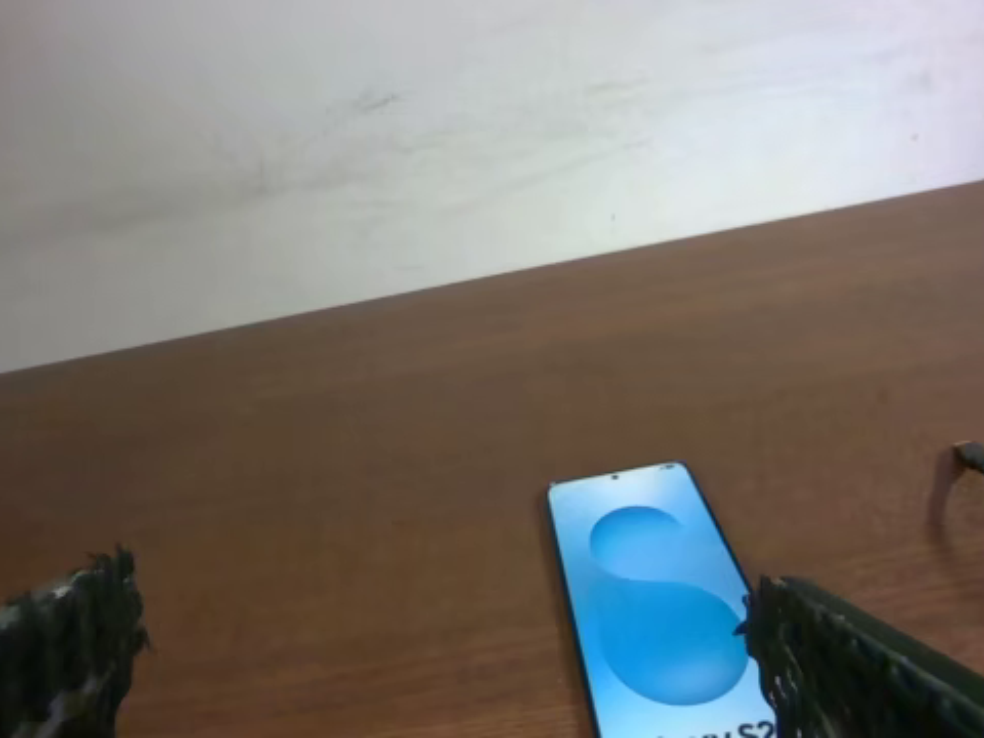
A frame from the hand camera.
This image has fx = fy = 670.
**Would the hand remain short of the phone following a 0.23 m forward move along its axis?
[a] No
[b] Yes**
a

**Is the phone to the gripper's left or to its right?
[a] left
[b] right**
b

